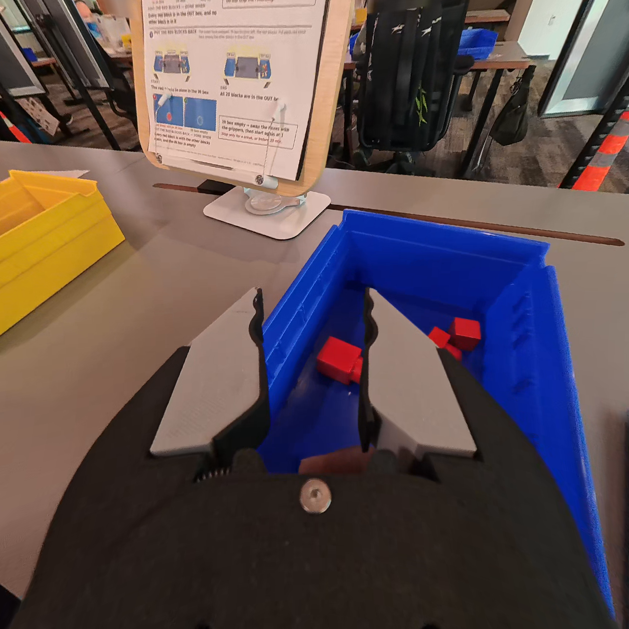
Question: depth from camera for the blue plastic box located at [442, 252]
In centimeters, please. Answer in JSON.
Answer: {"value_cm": 30.3}

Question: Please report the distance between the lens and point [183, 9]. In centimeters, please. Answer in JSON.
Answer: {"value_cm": 34.0}

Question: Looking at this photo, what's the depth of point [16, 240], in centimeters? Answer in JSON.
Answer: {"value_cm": 34.6}

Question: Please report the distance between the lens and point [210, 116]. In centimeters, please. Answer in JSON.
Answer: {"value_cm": 37.0}

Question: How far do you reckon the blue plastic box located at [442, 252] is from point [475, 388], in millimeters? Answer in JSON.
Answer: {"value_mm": 265}

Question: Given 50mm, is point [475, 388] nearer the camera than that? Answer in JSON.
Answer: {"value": false}

